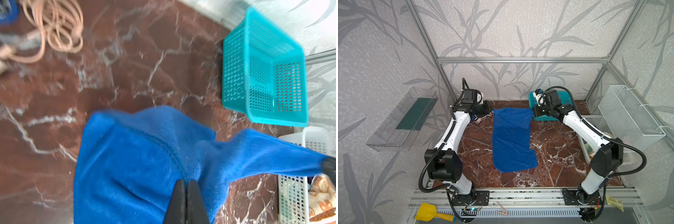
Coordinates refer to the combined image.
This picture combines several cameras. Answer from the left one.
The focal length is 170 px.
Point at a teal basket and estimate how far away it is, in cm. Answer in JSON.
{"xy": [261, 68], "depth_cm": 61.0}
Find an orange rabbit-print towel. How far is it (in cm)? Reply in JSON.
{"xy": [324, 201], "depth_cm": 54.3}
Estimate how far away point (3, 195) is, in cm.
21.4
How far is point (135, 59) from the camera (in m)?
0.336
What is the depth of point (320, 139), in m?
0.687
